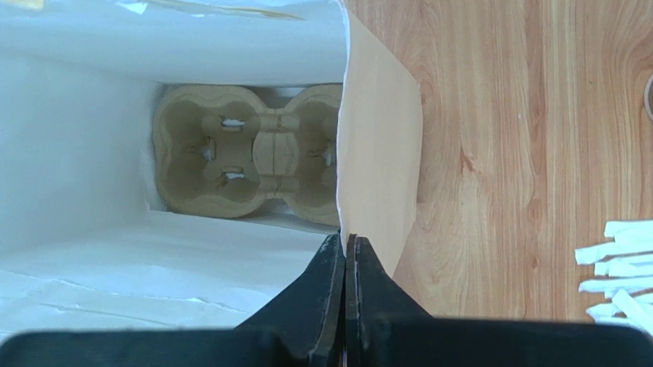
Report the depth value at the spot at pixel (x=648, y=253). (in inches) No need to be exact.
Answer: 16
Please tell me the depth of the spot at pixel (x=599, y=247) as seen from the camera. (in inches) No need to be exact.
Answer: 16
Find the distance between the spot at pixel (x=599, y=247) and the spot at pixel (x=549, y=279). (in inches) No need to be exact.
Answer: 2
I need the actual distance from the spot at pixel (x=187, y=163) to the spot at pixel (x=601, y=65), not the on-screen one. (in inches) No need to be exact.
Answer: 14
